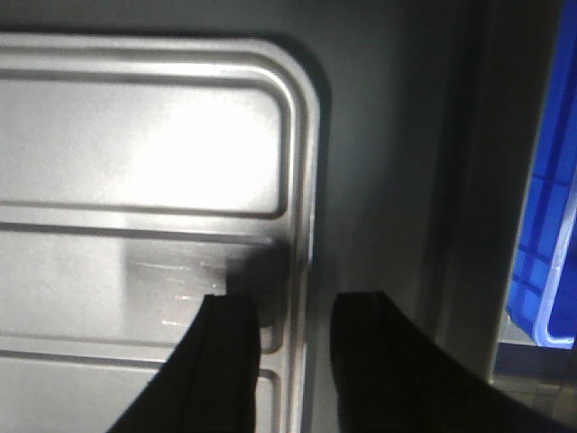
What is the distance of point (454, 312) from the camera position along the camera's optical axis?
0.133 metres

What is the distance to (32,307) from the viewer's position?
0.471 ft

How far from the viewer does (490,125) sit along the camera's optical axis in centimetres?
11.4

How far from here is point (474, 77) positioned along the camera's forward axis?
0.118 meters

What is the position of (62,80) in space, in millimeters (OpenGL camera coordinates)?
(-61, 33, -122)

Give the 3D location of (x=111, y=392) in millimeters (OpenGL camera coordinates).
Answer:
(-59, -64, -151)

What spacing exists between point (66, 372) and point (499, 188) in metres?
0.146

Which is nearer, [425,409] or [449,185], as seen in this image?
[425,409]

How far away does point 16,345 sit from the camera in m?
0.149

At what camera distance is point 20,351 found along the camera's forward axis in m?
0.149

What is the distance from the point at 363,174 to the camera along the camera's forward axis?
0.129 m

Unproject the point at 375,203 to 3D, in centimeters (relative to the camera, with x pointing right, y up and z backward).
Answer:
(2.6, -0.1, -13.2)

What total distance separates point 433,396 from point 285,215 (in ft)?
0.223

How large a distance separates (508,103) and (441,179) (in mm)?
28

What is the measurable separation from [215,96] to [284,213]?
38 mm

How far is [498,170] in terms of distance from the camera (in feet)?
0.382

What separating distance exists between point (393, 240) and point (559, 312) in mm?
386

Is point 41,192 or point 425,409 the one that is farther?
point 41,192

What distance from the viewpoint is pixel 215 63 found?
0.119m

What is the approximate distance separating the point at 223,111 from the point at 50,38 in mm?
49
